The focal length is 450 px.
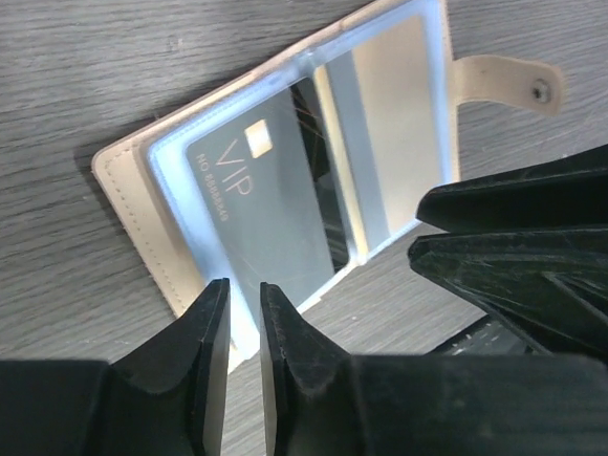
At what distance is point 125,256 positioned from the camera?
0.143 metres

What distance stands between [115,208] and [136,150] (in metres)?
0.019

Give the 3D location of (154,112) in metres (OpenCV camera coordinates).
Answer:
(-0.046, -0.036, 0.135)

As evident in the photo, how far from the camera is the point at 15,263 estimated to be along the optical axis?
0.122 meters

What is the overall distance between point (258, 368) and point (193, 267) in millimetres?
72

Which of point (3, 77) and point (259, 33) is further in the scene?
point (259, 33)

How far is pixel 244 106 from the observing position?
0.471 feet

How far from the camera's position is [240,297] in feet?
0.548

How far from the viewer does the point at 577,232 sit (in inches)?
5.06

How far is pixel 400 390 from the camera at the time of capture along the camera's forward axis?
33 millimetres

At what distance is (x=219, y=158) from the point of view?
0.467 feet

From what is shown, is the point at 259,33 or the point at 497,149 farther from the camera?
the point at 497,149

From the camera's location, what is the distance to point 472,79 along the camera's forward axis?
0.712 ft

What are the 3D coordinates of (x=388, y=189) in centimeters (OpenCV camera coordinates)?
(3.6, -1.7, 20.2)

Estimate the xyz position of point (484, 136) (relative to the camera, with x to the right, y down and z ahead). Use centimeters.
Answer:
(9.5, -4.9, 25.4)

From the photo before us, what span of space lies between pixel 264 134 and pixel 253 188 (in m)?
0.018

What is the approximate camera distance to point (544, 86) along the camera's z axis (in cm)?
19.2

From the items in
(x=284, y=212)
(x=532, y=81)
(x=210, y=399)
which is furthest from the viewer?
(x=532, y=81)

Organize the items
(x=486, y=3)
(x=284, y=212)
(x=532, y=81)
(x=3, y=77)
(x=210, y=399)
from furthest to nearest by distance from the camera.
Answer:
1. (x=486, y=3)
2. (x=532, y=81)
3. (x=284, y=212)
4. (x=3, y=77)
5. (x=210, y=399)

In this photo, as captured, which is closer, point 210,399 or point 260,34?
point 210,399

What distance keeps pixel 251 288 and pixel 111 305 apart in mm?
51

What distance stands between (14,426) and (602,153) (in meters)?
0.162
